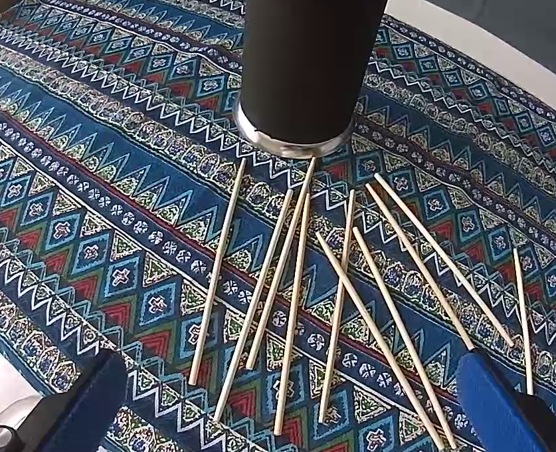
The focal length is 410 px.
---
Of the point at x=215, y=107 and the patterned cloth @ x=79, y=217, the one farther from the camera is the point at x=215, y=107.
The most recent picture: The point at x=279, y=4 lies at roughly 25 cm from the camera.
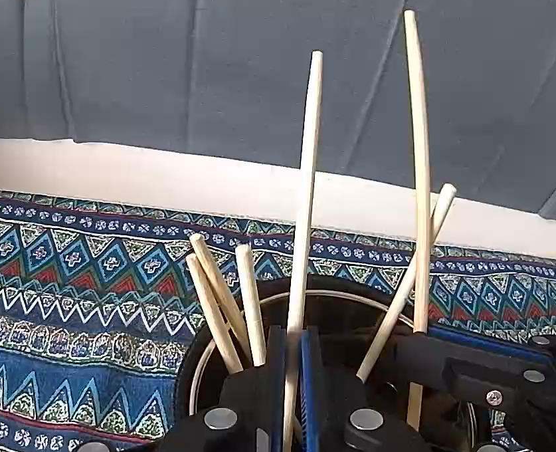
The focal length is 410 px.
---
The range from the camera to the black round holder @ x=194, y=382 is 12 cm.
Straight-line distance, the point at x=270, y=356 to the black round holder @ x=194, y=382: 3 cm.
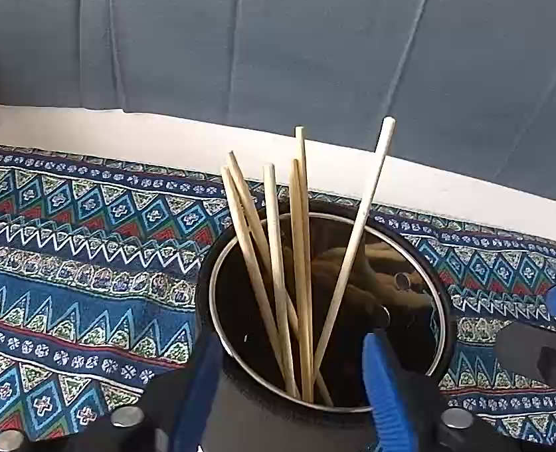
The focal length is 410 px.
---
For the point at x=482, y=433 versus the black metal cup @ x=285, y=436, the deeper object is the black metal cup @ x=285, y=436.
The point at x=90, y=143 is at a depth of 54 cm.
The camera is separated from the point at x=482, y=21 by 39 cm.
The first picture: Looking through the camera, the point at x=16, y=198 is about 32 cm away.
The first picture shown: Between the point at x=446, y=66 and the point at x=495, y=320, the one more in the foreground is the point at x=495, y=320.
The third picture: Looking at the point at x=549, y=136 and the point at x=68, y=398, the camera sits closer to the point at x=68, y=398.
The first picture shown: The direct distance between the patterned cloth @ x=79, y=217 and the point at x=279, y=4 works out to 23 cm.
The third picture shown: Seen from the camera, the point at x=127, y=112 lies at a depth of 52 cm.
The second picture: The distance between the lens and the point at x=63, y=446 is 21 cm.
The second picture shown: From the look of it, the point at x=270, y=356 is 11 cm from the camera.
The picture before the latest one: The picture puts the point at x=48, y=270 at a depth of 32 cm.
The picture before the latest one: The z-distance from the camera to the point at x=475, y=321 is 38 cm.
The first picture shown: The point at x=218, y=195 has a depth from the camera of 34 cm.
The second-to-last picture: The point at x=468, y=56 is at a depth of 40 cm.
